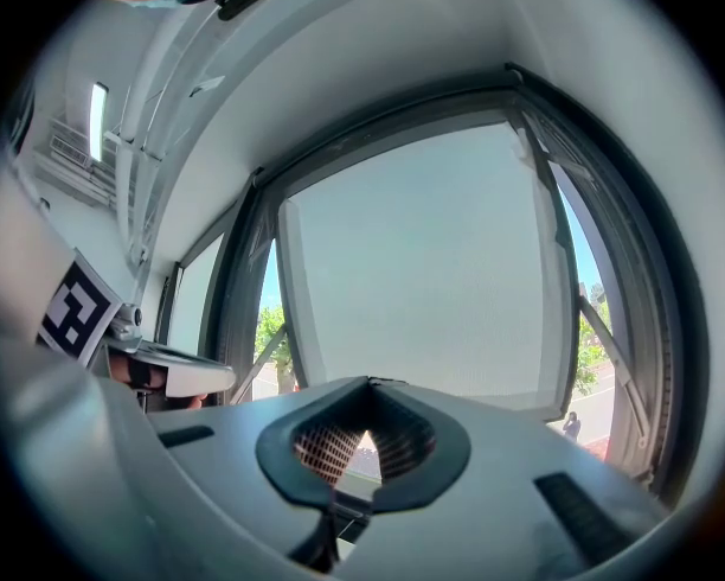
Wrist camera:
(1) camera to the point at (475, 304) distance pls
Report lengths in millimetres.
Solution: 364 millimetres.
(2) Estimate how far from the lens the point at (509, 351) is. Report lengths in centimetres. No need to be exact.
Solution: 33 centimetres.
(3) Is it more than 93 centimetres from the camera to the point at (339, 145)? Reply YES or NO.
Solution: NO.
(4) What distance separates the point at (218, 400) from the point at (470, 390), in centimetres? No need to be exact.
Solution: 63 centimetres.
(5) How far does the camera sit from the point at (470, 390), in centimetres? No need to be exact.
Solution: 37 centimetres.
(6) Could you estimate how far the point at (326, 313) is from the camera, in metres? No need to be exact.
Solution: 0.55 metres.
